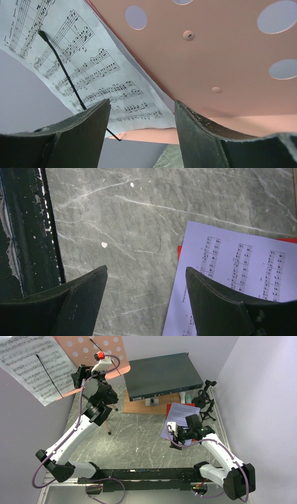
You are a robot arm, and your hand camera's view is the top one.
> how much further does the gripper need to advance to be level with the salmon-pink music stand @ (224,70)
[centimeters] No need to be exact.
In the gripper's forward direction, the gap from the tips to the salmon-pink music stand @ (224,70) measures 1 cm.
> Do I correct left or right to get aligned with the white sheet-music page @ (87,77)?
The side of the gripper that the white sheet-music page @ (87,77) is on is the left.
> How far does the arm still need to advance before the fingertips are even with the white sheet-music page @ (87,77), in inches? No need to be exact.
The remaining forward travel before the fingers are even with the white sheet-music page @ (87,77) is 2 in.
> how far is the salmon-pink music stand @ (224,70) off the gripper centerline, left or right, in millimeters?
Taken left-right from the claw, the salmon-pink music stand @ (224,70) is located 71 mm right.
